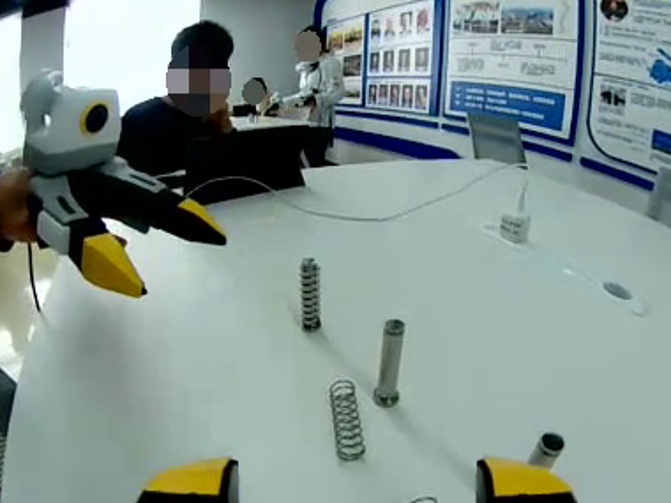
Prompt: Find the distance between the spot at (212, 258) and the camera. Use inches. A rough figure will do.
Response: approx. 16 in

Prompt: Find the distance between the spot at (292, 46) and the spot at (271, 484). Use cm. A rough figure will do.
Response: approx. 494 cm

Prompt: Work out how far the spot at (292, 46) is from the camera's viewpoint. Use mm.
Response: approx. 4229 mm

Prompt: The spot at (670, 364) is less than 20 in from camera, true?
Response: yes

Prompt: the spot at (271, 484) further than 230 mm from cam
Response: no

